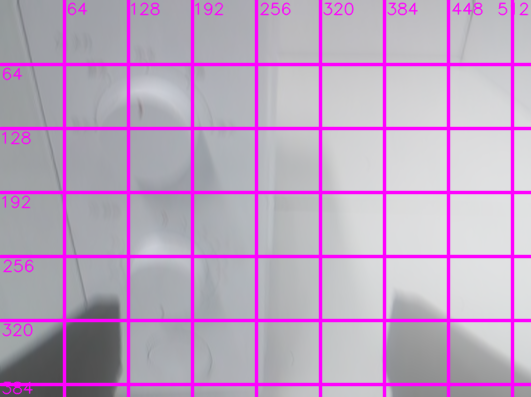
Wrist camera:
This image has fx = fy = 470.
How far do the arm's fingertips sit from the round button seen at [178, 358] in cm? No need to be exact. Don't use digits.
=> sixteen centimetres
